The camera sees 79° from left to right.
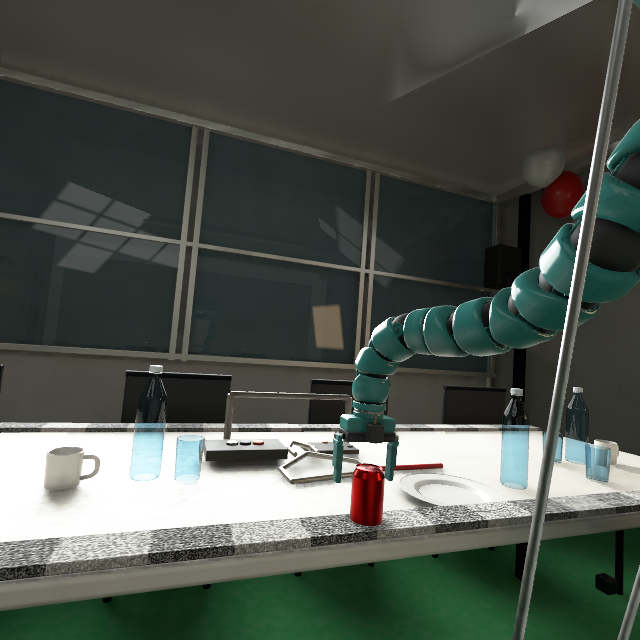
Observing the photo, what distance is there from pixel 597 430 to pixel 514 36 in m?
3.052

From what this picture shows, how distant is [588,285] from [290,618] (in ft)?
5.721

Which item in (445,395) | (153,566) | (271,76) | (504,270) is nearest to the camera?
(153,566)

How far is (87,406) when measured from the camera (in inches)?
119.64

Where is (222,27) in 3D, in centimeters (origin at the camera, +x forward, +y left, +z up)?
(239.5, 60.7, 182.0)

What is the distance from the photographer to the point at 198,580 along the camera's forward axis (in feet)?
2.013

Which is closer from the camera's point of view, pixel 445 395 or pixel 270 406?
pixel 445 395

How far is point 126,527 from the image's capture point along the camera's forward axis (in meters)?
0.710

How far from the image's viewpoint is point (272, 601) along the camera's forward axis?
1.671 meters

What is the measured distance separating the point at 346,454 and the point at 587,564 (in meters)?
1.908

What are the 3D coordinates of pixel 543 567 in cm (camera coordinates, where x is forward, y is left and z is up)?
(211.9, -123.0, -136.2)

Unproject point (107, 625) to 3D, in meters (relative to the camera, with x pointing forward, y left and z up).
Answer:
(1.463, 0.808, -1.161)

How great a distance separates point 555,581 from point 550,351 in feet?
7.537

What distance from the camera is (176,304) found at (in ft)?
10.625

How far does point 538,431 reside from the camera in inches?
81.67

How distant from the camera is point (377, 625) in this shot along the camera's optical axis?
1571mm

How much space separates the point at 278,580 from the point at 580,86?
11.773 feet

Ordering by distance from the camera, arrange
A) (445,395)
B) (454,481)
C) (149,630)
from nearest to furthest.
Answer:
(454,481) < (149,630) < (445,395)

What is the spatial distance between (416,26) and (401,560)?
3.052m

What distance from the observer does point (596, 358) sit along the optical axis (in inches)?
131.40

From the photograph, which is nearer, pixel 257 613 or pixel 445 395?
pixel 257 613

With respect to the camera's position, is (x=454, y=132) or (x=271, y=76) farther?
(x=454, y=132)

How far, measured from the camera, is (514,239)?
4.305m
